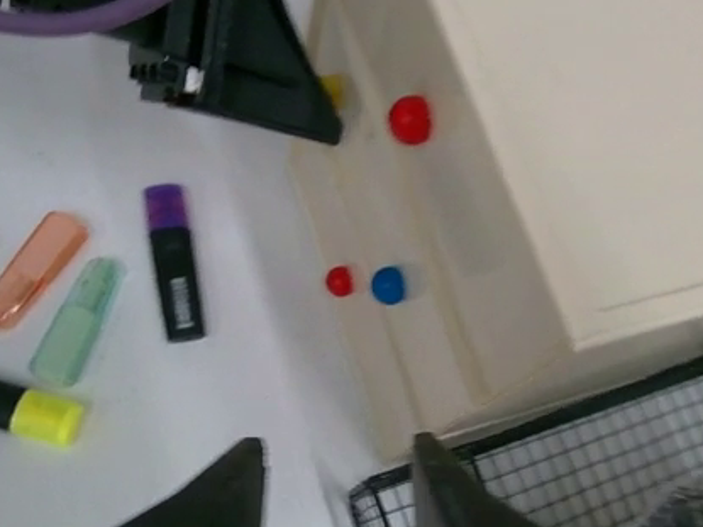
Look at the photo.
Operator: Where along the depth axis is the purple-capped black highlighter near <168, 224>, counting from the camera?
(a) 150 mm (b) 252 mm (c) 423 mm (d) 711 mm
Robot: (c) 423 mm
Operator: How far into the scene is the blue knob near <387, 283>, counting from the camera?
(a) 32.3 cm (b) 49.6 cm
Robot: (a) 32.3 cm
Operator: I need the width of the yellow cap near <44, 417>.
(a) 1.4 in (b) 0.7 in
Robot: (a) 1.4 in
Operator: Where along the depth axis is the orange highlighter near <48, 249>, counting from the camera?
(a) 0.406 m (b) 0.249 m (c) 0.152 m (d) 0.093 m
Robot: (a) 0.406 m
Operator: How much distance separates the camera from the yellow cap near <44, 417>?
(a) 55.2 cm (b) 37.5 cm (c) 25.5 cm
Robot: (b) 37.5 cm
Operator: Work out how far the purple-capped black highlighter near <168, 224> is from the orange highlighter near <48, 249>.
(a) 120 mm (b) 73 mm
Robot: (b) 73 mm
